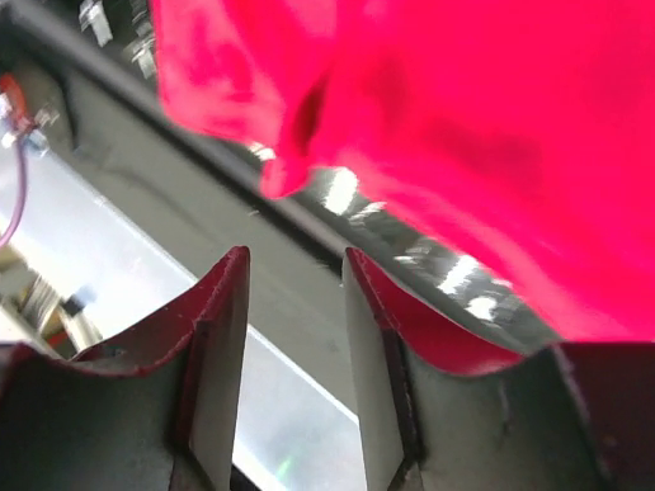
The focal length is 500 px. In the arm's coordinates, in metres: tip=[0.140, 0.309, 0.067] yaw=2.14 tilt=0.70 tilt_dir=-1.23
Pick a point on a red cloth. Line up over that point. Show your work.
Red cloth: pixel (482, 46)
Spot straight below the gripper: (377, 180)
Error right in the picture ~ 0.023 m
Error up in the picture ~ 0.053 m
Picture right, in the arm's axes = (cos(yaw), sin(yaw)) = (cos(2.14), sin(2.14)) = (-0.539, 0.842)
Picture up, in the arm's axes = (-sin(yaw), cos(yaw)) = (-0.842, -0.539)
Move = error right * picture right + error up * picture up = 0.023 * (-0.539, 0.842) + 0.053 * (-0.842, -0.539) = (-0.057, -0.009) m
Target = tip + move = (0.140, 0.309) + (-0.057, -0.009) = (0.083, 0.300) m
Length of the move = sqrt((-0.057)**2 + (-0.009)**2) = 0.058 m
Already lined up (within 0.02 m)? 0.058 >= 0.02, so no
